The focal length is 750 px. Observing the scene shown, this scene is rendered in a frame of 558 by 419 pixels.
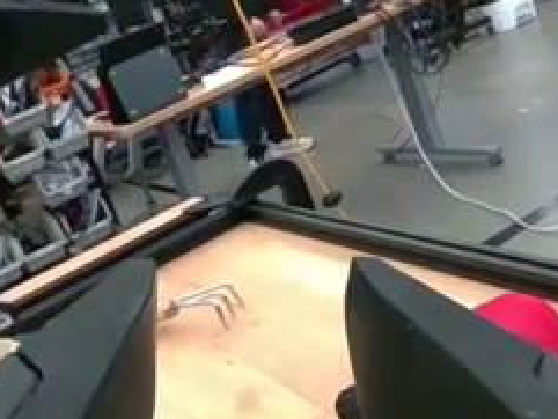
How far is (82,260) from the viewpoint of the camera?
0.910 meters

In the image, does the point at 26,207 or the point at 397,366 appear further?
the point at 26,207

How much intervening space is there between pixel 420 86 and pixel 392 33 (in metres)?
0.288

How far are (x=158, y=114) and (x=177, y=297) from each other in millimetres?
1812

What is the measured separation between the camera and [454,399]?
0.076 m

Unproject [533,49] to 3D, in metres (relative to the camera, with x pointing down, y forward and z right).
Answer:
(-0.983, 4.732, 1.525)

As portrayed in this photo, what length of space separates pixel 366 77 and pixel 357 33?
2.620 metres

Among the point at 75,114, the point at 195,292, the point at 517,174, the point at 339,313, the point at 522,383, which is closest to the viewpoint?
the point at 522,383

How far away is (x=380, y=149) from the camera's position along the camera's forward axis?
12.973ft

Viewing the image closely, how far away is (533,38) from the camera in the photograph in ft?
16.535

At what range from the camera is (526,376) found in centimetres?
7.3

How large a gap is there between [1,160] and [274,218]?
173.0 cm

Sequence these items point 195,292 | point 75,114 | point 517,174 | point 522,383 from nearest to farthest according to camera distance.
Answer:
1. point 522,383
2. point 195,292
3. point 75,114
4. point 517,174

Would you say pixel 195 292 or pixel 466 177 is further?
pixel 466 177

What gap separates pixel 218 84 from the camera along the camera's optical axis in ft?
8.431

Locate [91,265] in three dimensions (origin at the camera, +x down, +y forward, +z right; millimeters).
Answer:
(63, 837, -215)

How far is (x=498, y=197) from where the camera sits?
9.521 feet

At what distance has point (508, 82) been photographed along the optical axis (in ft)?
14.098

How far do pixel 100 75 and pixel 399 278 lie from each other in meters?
2.393

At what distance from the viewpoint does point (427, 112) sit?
3308 millimetres

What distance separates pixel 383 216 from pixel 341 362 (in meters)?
2.610

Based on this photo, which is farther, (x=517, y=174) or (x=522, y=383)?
(x=517, y=174)

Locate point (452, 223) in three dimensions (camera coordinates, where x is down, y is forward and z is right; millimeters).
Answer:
(44, 2846, 618)
